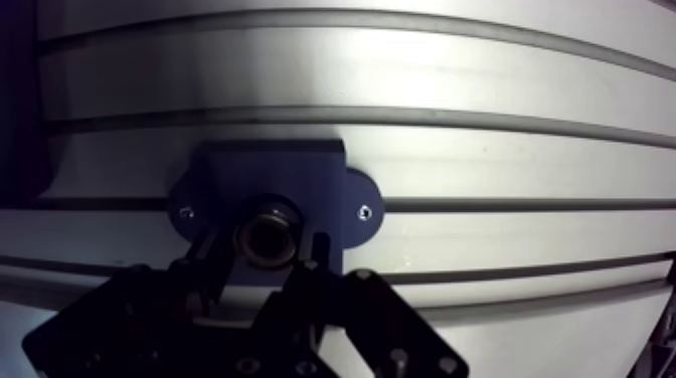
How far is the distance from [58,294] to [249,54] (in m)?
0.227

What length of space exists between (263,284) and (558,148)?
189mm

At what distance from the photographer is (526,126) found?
20.1 centimetres

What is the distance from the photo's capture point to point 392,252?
0.224 meters

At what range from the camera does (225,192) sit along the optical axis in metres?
0.182

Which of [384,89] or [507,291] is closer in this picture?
[384,89]

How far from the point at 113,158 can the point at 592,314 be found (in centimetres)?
35.1

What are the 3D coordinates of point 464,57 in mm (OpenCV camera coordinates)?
(67, -73, 182)

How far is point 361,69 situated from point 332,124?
3.2cm

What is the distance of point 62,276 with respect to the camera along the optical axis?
0.227 meters

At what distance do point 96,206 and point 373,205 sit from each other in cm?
17.0

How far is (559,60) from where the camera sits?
18.2 centimetres

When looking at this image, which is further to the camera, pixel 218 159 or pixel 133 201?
pixel 133 201

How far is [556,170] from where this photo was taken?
20.8 cm

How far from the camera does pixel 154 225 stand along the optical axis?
21.3cm

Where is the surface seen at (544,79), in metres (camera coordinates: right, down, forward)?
(0.119, -0.067, 0.186)

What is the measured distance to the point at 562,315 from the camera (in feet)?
0.788

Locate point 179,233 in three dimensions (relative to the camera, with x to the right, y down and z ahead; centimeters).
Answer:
(-8.6, 1.9, 20.4)

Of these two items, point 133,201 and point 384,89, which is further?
point 133,201

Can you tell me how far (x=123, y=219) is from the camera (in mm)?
210

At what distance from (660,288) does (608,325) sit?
6.8 centimetres
